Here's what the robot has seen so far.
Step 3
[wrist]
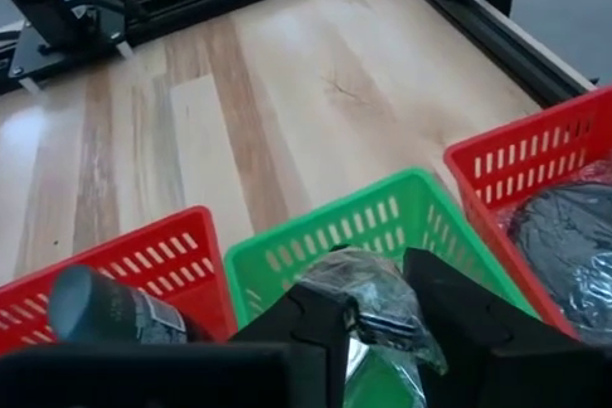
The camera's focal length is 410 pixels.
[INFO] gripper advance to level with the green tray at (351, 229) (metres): 0.101
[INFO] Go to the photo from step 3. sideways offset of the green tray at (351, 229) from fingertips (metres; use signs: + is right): -0.004
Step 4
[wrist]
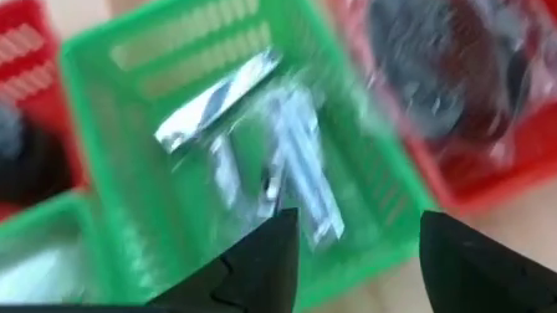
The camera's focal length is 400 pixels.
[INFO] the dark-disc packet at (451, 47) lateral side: right
